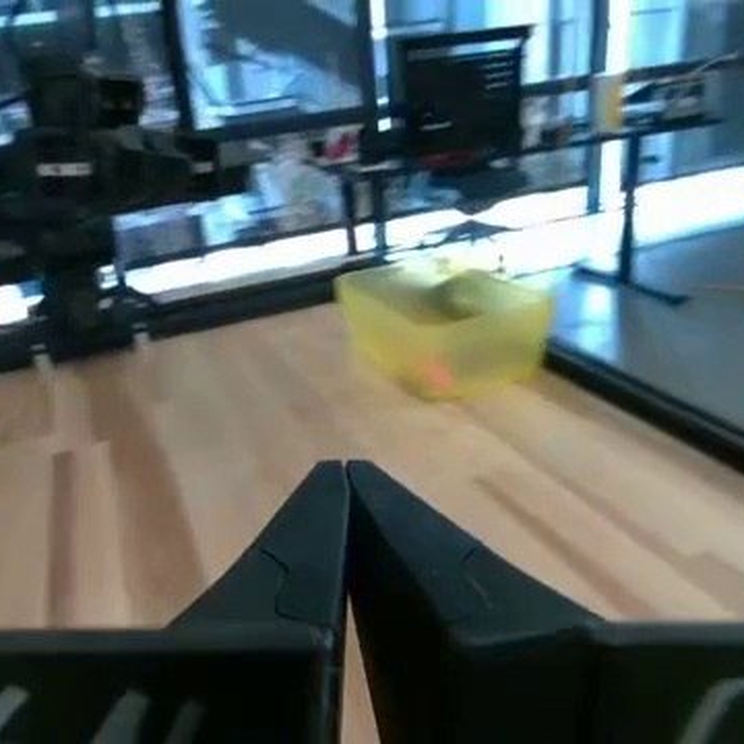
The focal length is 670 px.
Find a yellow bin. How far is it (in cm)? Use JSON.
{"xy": [466, 358], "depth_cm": 52.9}
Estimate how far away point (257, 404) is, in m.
0.58
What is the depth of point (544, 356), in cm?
57.4
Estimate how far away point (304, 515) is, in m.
0.08
